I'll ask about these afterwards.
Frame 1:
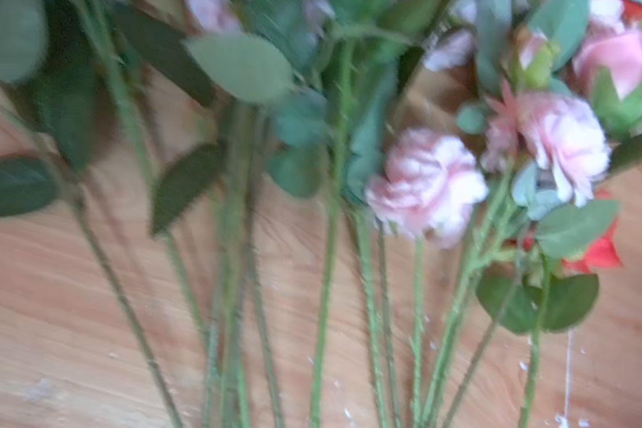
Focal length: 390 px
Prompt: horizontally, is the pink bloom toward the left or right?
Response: right

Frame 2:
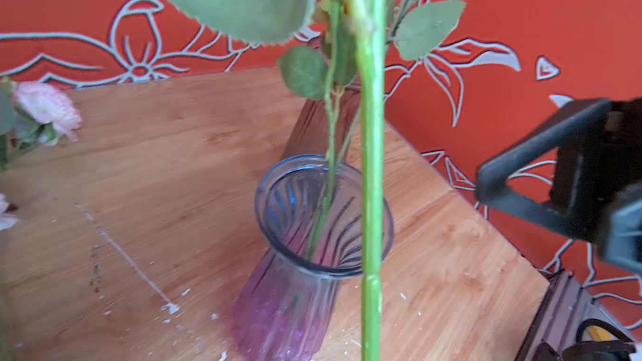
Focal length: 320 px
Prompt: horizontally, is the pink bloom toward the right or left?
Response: left

